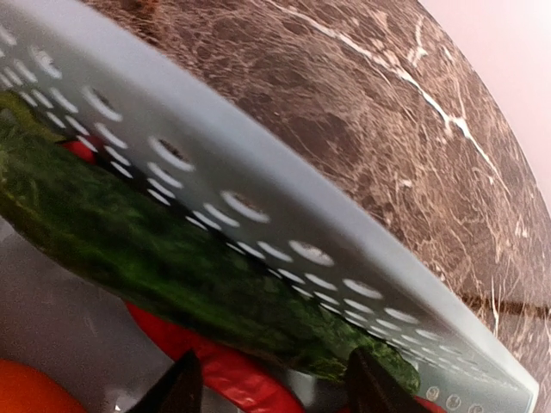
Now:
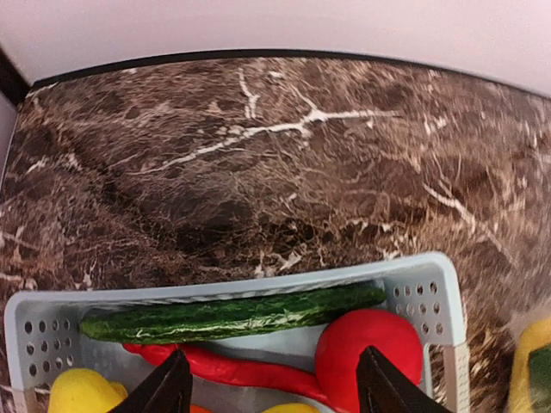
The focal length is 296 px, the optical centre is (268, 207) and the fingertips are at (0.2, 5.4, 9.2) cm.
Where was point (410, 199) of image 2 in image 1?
[479, 283]
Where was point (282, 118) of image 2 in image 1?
[437, 95]
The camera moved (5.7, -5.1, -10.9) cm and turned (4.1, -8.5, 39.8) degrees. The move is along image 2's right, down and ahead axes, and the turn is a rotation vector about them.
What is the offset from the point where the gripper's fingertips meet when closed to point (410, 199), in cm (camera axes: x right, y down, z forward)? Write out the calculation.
In image 1: (479, 283)
Lens distortion: too large to triangulate
Depth by eye ~ 27.0 cm
Right of the camera ~ 14.1 cm
Down from the camera ~ -0.8 cm
Offset = (right, down, depth) - fingertips = (14.1, -0.8, 27.0) - (0.2, 5.4, 9.2) = (13.9, -6.2, 17.8) cm
If I closed now, would that point be between the fingertips? no
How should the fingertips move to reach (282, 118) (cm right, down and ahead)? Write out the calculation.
In image 1: (437, 95)
Lens distortion: too large to triangulate
Depth by eye ~ 28.3 cm
Right of the camera ~ 1.4 cm
Down from the camera ~ -8.8 cm
Offset = (right, down, depth) - fingertips = (1.4, -8.8, 28.3) - (0.2, 5.4, 9.2) = (1.2, -14.2, 19.1) cm
If I closed now, would that point be between the fingertips? no
